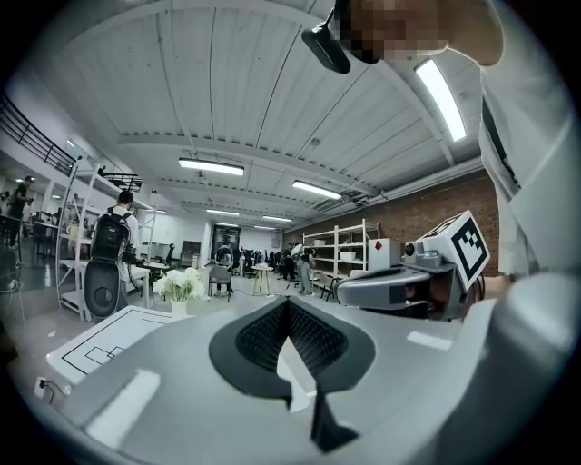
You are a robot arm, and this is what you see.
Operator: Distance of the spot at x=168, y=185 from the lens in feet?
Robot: 10.3
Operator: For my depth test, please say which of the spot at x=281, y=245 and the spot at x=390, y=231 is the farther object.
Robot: spot at x=281, y=245
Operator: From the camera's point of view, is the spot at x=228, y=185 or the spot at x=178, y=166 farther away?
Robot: spot at x=228, y=185
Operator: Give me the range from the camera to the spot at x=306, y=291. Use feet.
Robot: 11.7
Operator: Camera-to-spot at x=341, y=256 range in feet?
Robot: 11.3
